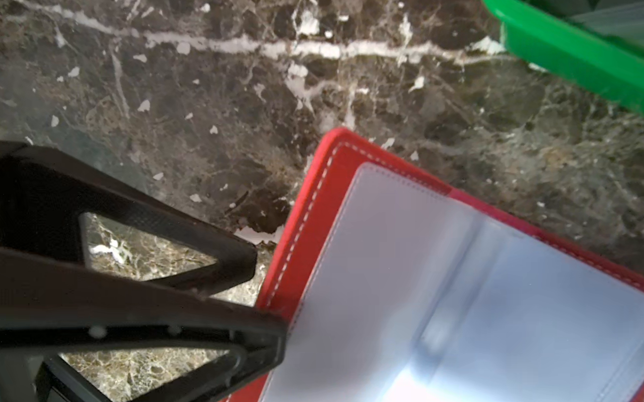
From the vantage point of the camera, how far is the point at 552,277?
114 mm

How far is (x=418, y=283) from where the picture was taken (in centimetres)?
11.6

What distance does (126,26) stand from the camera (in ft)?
0.633

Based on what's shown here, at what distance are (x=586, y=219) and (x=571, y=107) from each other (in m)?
0.038

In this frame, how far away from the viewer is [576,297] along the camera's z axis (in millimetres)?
111

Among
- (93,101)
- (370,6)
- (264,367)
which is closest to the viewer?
(264,367)

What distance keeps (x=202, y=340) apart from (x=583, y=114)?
14.5 centimetres

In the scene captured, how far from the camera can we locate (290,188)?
0.160 meters

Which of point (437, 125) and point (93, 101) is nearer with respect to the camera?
point (437, 125)

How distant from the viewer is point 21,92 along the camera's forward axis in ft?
0.725

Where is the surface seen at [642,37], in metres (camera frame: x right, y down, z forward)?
(0.084, -0.039, 0.092)

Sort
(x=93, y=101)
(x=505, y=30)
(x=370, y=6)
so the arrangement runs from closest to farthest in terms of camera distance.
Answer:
(x=505, y=30)
(x=370, y=6)
(x=93, y=101)

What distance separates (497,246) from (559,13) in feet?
0.227

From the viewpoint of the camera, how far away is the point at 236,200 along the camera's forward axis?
17.0cm

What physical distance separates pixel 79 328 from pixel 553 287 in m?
0.139

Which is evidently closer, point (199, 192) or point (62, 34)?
point (199, 192)

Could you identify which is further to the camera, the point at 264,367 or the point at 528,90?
the point at 528,90

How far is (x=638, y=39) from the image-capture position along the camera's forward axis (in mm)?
93

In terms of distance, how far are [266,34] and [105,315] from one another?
137 millimetres

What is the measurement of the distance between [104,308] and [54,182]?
0.063 meters

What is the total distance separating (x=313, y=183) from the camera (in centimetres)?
8.7

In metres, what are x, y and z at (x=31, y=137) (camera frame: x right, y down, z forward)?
(-0.181, -0.035, 0.219)

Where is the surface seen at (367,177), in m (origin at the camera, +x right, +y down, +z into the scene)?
(0.012, -0.005, 0.092)
